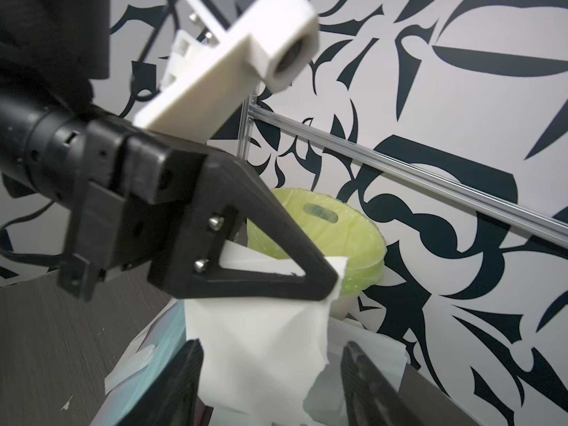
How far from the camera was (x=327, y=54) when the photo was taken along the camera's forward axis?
0.62 m

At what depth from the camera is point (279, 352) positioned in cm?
13.0

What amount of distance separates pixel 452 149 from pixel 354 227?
0.801 ft

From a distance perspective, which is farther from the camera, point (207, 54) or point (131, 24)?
point (131, 24)

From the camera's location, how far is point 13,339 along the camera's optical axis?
431mm

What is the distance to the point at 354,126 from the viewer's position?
24.26 inches

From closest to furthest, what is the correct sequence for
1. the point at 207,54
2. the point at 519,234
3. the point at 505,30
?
the point at 207,54, the point at 505,30, the point at 519,234

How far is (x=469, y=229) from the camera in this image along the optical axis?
1.663ft

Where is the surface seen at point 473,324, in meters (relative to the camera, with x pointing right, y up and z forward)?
(0.413, -0.227, 0.530)

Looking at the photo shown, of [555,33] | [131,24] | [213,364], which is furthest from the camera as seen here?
[131,24]

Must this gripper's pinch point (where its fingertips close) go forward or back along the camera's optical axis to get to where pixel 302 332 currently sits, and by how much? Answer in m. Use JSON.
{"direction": "forward", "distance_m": 0.031}

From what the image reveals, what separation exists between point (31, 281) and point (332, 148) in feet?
2.56

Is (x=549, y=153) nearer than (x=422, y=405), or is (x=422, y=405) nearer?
(x=549, y=153)

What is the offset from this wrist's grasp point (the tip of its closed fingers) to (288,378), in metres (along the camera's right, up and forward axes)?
(0.004, -0.035, 0.037)

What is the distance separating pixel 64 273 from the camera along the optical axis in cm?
8.9

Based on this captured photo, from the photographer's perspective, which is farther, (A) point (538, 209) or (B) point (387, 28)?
(B) point (387, 28)

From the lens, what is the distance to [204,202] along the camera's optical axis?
104mm

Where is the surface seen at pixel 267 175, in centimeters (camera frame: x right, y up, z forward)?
(-6.0, 12.3, 85.2)

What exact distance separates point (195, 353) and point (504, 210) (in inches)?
22.49

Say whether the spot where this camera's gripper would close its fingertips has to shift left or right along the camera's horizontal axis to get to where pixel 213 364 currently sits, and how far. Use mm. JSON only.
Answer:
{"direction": "left", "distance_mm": 40}

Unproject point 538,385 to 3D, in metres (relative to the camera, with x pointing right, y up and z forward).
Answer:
(0.494, -0.312, 0.473)

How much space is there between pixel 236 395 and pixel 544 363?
632 mm

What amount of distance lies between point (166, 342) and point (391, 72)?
2.063 ft

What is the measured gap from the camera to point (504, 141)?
44.2 centimetres

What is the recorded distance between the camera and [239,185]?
0.10 metres

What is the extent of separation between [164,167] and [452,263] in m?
0.63

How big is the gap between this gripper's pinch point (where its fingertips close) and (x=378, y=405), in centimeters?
4.2
